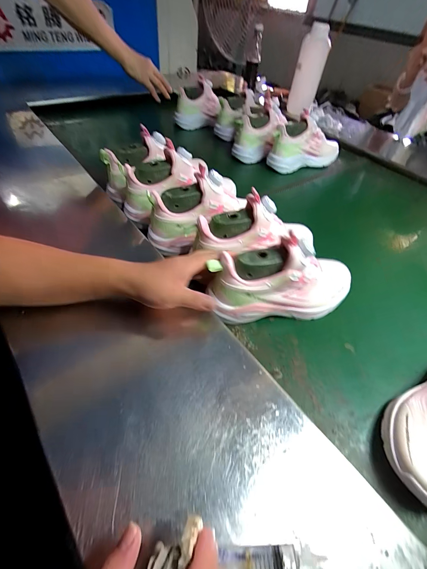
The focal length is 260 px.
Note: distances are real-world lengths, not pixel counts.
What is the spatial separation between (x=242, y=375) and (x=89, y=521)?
194mm

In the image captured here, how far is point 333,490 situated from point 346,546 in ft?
0.13

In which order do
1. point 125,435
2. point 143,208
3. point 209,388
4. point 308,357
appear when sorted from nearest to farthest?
point 125,435
point 209,388
point 308,357
point 143,208

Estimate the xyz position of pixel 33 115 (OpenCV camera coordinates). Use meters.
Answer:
(-0.701, -0.657, 1.025)

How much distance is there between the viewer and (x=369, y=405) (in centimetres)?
34.0

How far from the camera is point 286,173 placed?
752 millimetres

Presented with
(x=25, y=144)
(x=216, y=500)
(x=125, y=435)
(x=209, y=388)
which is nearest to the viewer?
(x=216, y=500)

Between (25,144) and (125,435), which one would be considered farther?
(25,144)

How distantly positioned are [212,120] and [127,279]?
0.84 m

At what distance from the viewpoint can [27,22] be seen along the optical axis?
91.7 cm

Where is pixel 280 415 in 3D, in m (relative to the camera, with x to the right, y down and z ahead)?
(0.075, 0.146, 0.294)

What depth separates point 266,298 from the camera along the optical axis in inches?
14.88

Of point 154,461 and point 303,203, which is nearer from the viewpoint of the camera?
point 154,461

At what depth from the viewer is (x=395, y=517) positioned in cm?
24.5

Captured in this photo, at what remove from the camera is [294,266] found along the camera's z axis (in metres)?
0.35

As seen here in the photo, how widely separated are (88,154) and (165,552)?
1.18 metres

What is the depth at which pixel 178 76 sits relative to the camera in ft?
4.70

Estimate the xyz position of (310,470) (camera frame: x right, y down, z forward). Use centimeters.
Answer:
(9.8, 18.6, 26.4)

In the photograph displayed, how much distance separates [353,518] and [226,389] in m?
0.16

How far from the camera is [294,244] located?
34.1 centimetres

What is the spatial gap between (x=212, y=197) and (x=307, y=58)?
82.5 cm

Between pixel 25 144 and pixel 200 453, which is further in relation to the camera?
pixel 25 144

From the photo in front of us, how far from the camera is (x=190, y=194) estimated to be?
43.6 cm
